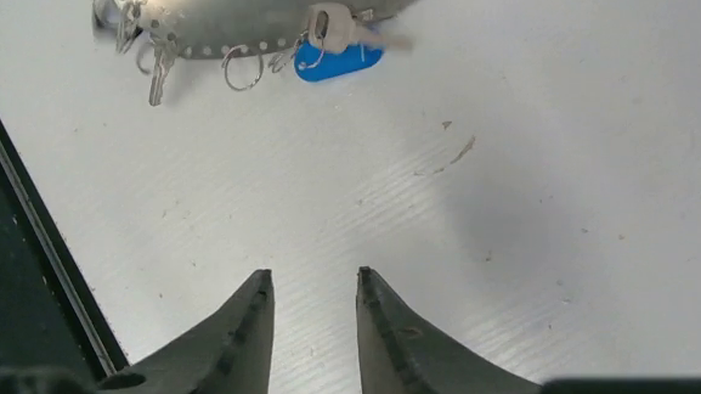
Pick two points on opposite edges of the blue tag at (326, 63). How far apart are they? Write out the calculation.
True size ≈ 4.2 cm
Edges: (295, 61), (371, 66)
Size in the image = √((371 - 295)² + (66 - 61)²) = 76 px
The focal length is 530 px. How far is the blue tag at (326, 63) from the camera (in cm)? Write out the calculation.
Distance = focal length × true size / size in the image = 530 × 4.2 / 76 = 29.3 cm
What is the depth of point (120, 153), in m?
0.320
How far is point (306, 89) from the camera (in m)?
0.291
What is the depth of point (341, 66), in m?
0.286
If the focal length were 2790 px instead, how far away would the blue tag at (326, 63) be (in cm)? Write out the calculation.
Distance = focal length × true size / size in the image = 2790 × 4.2 / 76 = 154.2 cm
